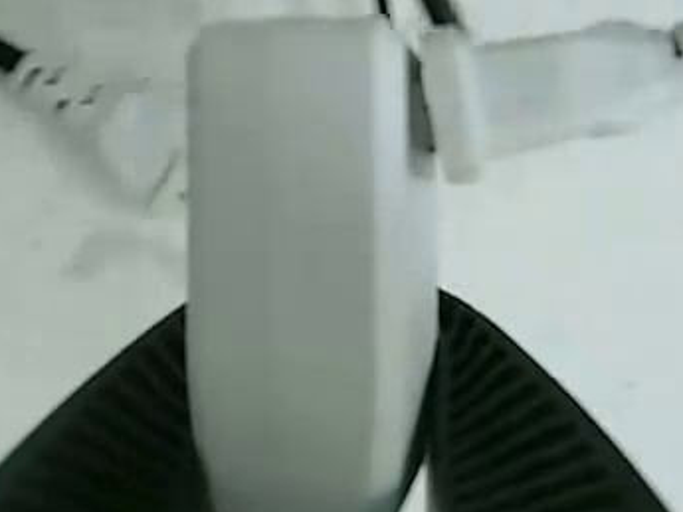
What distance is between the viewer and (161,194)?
183mm

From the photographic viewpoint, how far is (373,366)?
95 millimetres

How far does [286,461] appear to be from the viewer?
0.321ft

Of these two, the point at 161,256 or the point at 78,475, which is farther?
the point at 161,256

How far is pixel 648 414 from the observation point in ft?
0.781

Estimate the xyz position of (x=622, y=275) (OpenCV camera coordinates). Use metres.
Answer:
(0.074, 0.005, 0.232)

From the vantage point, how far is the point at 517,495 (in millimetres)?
91

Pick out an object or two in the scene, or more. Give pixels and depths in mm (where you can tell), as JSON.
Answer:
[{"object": "rounded white socket", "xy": [309, 210], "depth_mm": 93}, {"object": "white plug", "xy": [557, 87]}]

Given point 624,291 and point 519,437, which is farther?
point 624,291

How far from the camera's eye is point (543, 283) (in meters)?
0.223

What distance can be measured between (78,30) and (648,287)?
0.156m

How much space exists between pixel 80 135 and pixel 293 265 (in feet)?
0.320

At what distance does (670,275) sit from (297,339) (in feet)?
0.562

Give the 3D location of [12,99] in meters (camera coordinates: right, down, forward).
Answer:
(-0.062, -0.030, 0.171)

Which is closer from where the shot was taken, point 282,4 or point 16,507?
point 16,507

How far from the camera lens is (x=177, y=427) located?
0.333 feet

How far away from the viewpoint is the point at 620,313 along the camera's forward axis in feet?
0.764

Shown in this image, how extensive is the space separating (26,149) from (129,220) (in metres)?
0.024
